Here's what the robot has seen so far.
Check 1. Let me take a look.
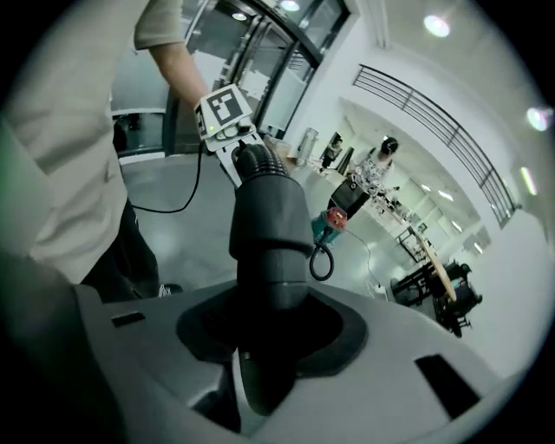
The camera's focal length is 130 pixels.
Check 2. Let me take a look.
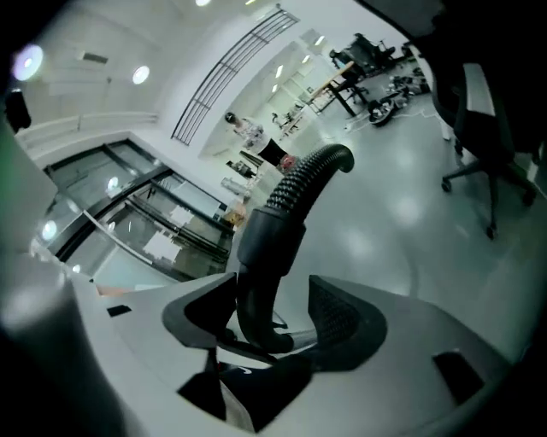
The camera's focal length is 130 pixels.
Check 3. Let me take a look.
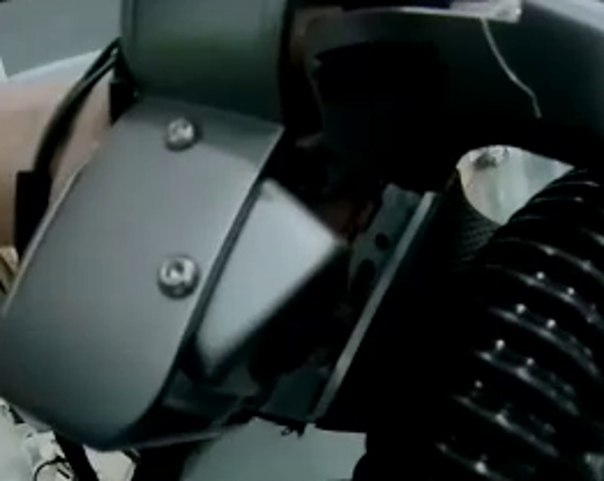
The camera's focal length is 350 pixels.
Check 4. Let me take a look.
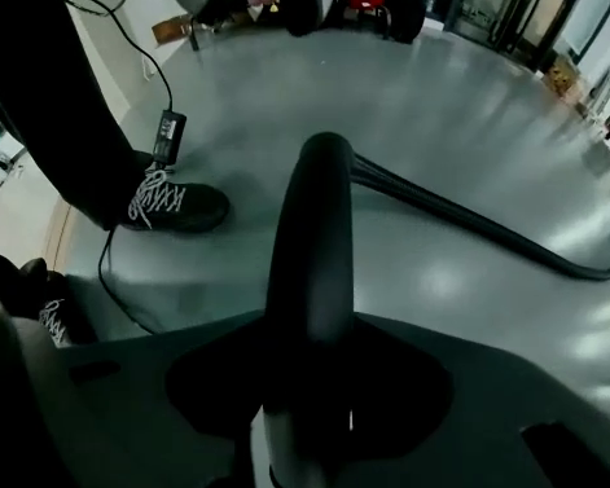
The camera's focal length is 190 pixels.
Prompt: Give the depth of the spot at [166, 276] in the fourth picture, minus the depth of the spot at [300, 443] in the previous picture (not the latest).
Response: -78 centimeters

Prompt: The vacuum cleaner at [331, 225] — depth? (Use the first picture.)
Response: 129 centimeters

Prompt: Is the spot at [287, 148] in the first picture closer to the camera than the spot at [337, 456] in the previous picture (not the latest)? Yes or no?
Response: no

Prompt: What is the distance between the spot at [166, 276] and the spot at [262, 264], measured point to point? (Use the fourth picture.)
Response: 19 centimeters

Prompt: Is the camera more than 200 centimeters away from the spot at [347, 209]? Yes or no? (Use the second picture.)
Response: no

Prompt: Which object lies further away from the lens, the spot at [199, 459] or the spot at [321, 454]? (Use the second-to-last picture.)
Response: the spot at [199, 459]

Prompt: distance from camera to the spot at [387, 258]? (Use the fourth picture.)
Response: 35 centimeters

